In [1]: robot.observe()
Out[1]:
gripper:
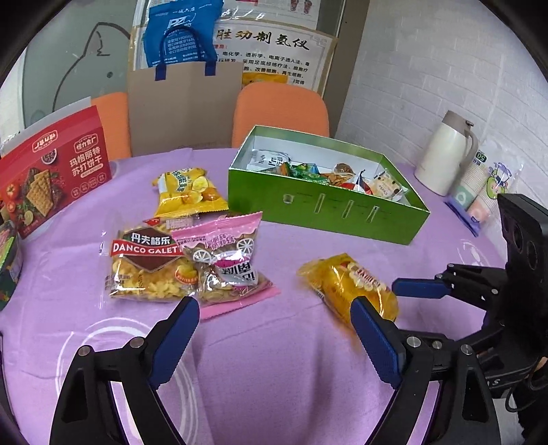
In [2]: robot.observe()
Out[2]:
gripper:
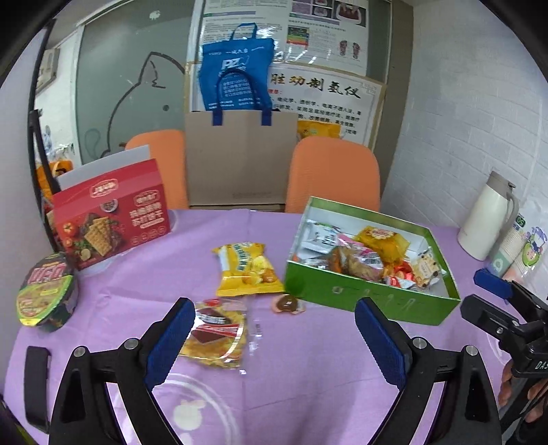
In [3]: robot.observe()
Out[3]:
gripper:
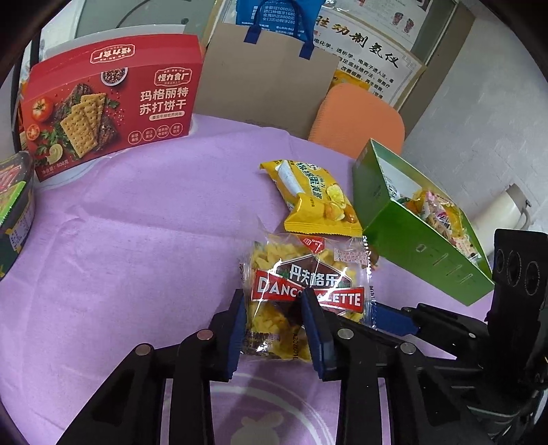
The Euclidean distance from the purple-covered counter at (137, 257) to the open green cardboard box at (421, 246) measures 0.278 metres.
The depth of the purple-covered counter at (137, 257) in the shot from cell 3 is 0.134 metres.
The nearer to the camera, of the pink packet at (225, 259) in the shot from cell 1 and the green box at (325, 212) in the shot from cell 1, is the pink packet.
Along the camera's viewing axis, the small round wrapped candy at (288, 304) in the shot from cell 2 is 0.280 metres out.
